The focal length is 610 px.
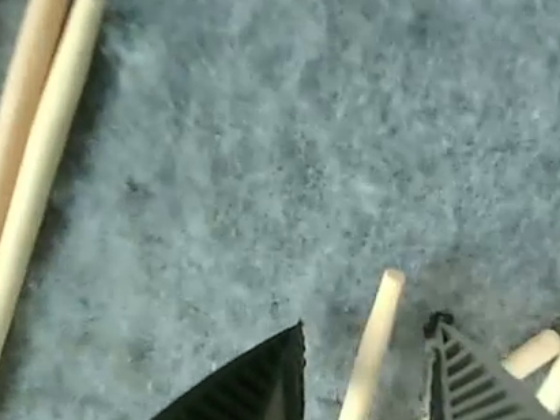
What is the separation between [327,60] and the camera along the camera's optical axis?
103mm

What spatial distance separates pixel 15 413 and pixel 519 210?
119mm

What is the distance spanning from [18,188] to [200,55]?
0.04 metres

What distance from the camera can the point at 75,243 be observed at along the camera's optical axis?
0.12 metres

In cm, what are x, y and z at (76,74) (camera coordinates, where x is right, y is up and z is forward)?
(-3.3, 2.2, 10.5)

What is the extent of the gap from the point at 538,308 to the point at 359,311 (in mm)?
36

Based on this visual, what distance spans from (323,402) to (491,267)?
0.158ft

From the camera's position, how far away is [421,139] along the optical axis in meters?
0.11

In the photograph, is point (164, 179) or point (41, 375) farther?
point (41, 375)

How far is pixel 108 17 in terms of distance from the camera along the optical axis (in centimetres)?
10.4

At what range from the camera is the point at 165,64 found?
10.6 centimetres

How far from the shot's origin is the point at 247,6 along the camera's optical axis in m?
0.10

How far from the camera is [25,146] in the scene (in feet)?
0.37

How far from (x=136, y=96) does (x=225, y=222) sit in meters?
0.03

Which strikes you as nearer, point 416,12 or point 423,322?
point 416,12

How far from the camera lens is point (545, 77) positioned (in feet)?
0.33

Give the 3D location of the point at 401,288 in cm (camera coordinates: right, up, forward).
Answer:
(2.4, -1.5, 12.0)

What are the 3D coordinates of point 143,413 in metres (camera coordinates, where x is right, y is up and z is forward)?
(-0.031, -0.046, 0.140)

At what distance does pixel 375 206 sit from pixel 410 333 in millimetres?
30

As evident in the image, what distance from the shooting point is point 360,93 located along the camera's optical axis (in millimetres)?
105
